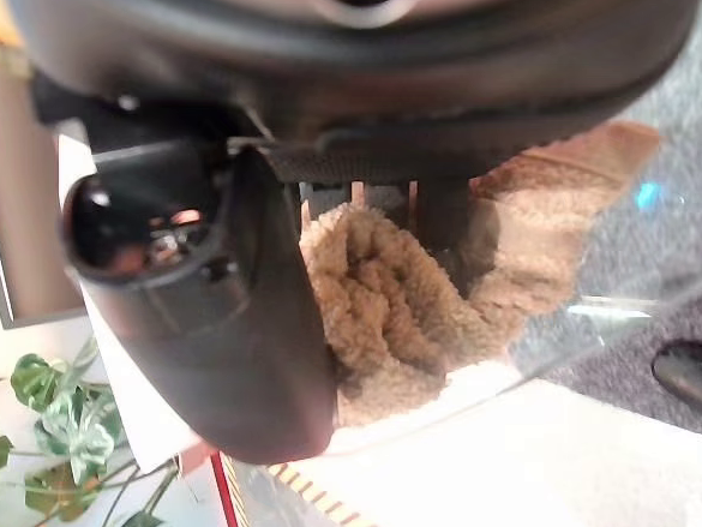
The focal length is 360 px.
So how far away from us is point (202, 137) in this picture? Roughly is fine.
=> 6 cm
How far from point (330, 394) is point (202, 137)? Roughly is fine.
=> 6 cm
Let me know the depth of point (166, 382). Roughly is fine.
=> 7 cm
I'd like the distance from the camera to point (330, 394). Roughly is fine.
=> 9 cm
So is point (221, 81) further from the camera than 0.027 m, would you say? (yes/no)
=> Yes
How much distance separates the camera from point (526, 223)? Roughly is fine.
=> 9 cm
